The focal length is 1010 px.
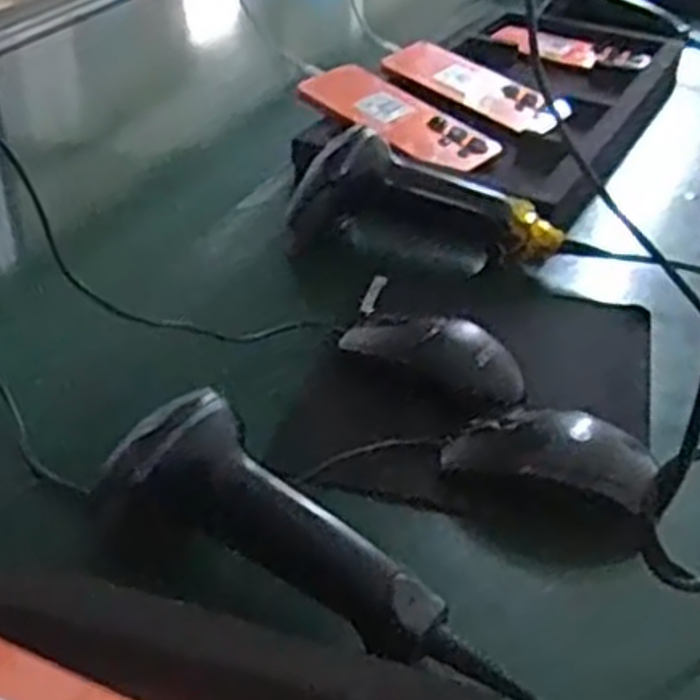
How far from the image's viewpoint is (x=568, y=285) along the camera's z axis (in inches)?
27.85

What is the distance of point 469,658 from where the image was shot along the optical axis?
1.305ft

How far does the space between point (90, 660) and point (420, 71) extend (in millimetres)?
753

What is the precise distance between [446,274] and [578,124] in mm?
284

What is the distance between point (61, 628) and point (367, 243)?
1.522ft

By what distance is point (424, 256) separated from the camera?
0.728m

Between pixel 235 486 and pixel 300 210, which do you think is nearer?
pixel 235 486

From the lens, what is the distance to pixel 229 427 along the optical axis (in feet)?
1.434

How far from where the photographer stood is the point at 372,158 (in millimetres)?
711

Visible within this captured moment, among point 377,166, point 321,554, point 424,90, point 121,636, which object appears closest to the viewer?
point 121,636

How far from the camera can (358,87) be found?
2.876 feet

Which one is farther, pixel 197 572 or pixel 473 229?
pixel 473 229

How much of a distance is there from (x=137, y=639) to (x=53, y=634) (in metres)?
0.025

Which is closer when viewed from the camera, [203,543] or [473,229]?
[203,543]

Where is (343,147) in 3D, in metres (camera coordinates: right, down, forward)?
(-0.005, -0.141, 0.711)

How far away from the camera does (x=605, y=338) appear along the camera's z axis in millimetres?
705

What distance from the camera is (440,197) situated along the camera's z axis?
71.6 centimetres

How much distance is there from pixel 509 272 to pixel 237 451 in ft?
1.117

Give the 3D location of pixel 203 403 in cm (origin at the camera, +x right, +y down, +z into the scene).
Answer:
(-6.5, 2.4, 44.8)

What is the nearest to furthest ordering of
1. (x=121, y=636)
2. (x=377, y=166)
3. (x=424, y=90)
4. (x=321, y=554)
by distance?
(x=121, y=636)
(x=321, y=554)
(x=377, y=166)
(x=424, y=90)

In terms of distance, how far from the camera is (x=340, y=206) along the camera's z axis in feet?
2.373

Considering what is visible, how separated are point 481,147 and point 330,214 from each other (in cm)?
18.4

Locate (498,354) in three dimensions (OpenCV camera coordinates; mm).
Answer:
(84, 3, 577)
